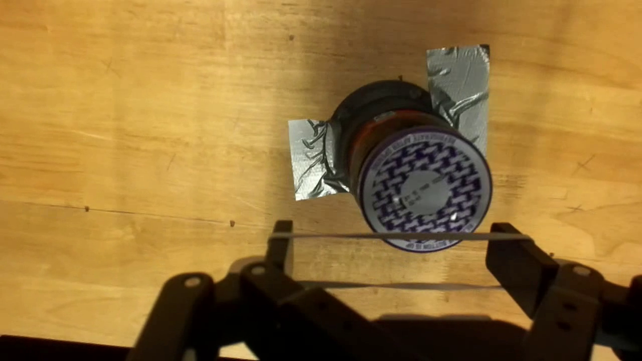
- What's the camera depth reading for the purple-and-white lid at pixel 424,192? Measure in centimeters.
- 18.2cm
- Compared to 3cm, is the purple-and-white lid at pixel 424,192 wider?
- yes
